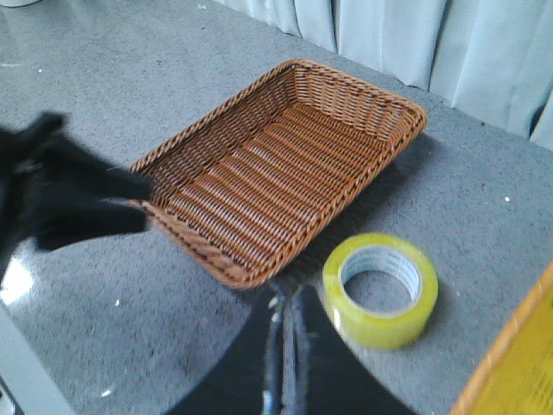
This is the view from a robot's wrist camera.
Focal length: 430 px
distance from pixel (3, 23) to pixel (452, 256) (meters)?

It comes to 1.039 meters.

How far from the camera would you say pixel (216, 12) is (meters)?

Pixel (216, 12) sits about 0.892 meters away.

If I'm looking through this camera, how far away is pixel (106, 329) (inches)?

Somewhere near 18.8 inches.

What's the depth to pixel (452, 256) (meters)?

The depth is 0.489 meters.

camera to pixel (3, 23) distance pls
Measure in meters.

Maybe 0.967 meters.

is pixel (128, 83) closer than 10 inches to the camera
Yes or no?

No.

